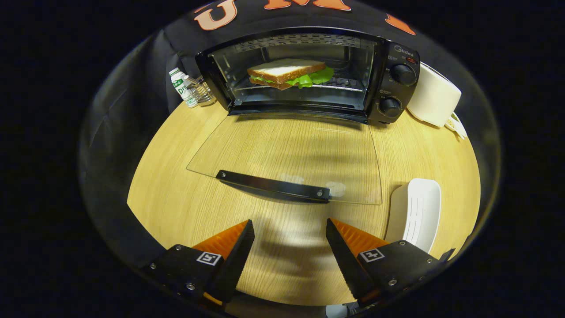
### Tell me the distance from the camera to the small white bottle @ column 182, row 87. Roughly is fine.
about 0.28m

### Find the distance between point column 310, row 244 and the black toaster oven @ column 309, row 73. Roughly is fine.
about 0.28m

### Which is farther away in this picture, point column 304, row 63 or point column 310, row 244?
point column 304, row 63

### I need the actual distance from point column 275, row 231 to the small white bottle @ column 182, row 87, not the on-screen one. Roughly is fine.
about 0.49m

### how far away is the black toaster oven @ column 309, row 73 from the camera in this shot
Roughly is fine.
about 0.18m

